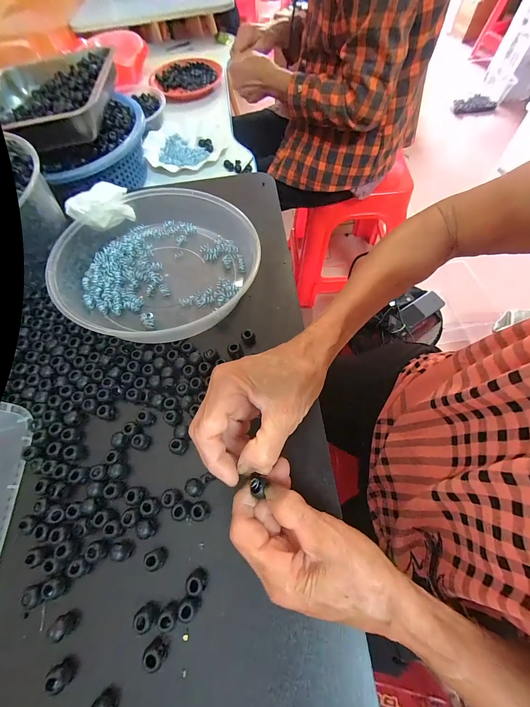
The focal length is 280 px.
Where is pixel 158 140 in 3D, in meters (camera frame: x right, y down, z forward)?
(-0.249, -0.497, 0.660)

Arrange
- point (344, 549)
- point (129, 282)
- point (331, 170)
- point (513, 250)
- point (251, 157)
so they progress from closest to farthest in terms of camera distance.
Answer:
point (344, 549), point (513, 250), point (129, 282), point (251, 157), point (331, 170)

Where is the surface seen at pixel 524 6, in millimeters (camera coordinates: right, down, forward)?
(1412, -1888, 1544)

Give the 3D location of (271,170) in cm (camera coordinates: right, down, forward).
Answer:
(1.8, -49.9, 77.3)

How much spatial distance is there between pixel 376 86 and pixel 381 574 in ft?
2.463

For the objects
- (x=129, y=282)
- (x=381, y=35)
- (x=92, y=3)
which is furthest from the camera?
(x=92, y=3)

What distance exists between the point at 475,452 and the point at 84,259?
47.6 cm

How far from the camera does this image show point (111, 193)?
0.391 meters

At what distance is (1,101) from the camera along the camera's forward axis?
0.568m

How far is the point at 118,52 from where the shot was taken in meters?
0.837

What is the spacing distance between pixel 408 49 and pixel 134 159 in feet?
1.835

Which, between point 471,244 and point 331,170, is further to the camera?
point 331,170

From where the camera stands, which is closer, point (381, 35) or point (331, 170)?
point (381, 35)

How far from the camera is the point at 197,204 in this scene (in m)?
0.380

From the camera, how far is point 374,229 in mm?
1354

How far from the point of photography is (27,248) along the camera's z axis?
333 mm

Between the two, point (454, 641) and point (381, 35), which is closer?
point (454, 641)

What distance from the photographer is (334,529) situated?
0.593 ft

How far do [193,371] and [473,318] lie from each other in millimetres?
1243

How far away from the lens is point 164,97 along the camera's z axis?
2.353 ft

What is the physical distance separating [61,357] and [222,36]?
117.1 cm

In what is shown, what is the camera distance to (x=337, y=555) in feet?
0.574

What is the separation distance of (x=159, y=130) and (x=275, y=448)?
0.801 meters
